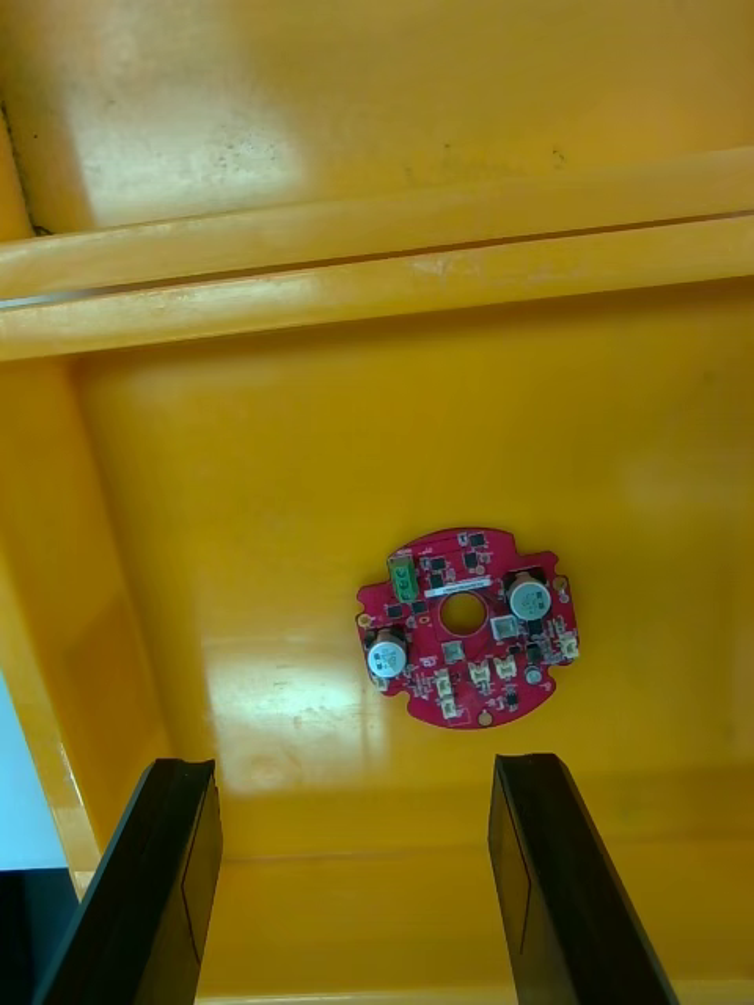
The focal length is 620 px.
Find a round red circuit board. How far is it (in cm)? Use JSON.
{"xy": [467, 625], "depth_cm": 26.8}
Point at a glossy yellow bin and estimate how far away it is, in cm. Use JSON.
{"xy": [357, 285], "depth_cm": 17.1}
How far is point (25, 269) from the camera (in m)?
0.17
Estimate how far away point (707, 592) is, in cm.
26.3
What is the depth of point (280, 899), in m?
0.30
